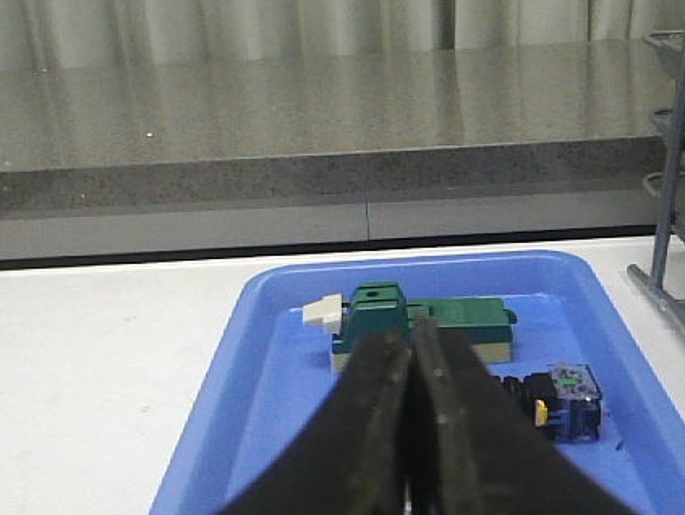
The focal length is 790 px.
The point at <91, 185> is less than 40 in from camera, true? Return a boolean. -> true
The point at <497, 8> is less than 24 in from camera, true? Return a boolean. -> false
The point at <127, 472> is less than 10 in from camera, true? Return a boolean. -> false
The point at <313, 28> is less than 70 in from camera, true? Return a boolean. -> true
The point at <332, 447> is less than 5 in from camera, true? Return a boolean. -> true
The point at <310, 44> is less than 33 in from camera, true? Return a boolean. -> false
